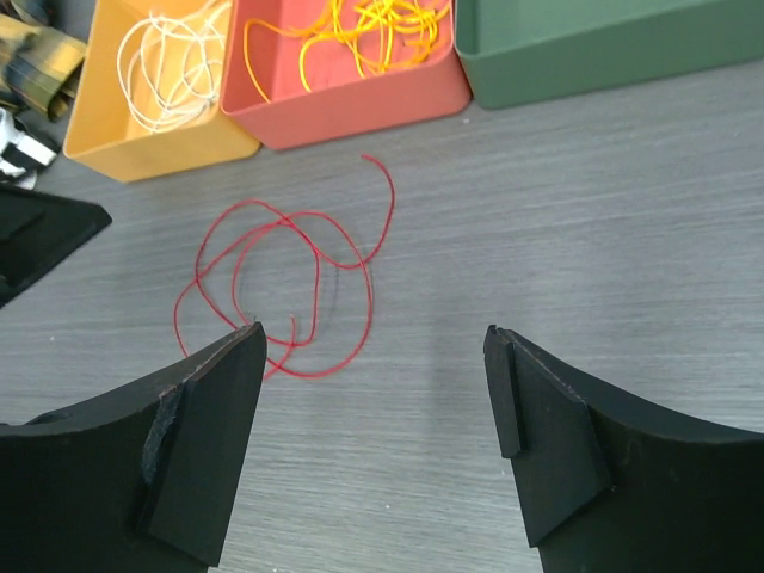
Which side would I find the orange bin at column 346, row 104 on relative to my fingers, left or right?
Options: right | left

left

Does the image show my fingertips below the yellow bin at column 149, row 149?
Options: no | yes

yes

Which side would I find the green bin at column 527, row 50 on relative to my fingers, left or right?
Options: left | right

right

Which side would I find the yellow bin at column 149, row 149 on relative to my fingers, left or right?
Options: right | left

left

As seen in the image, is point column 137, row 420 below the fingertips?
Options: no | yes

yes

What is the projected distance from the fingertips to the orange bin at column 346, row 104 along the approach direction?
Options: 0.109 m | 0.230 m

0.230 m

